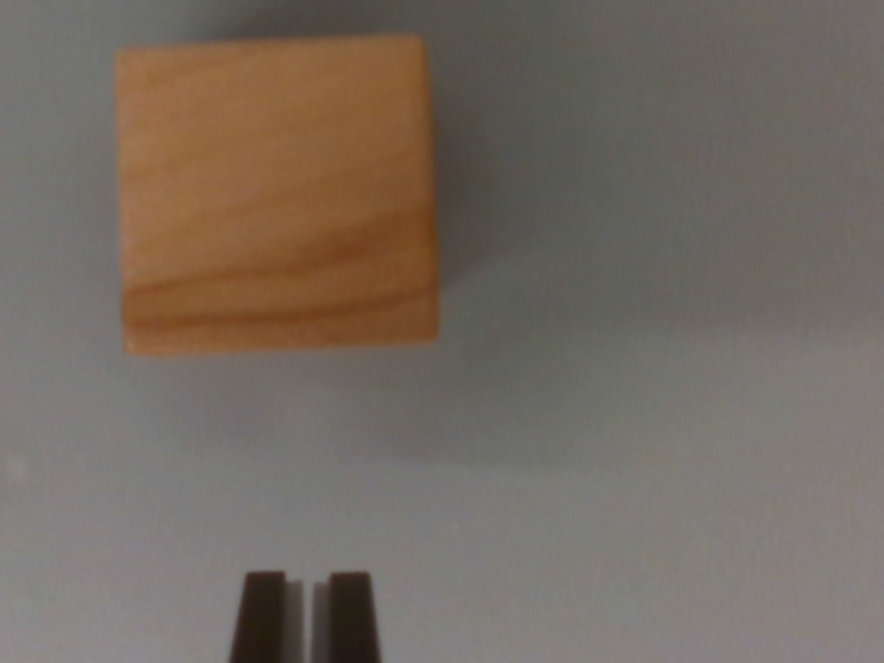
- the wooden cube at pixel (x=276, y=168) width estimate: 1.7 in
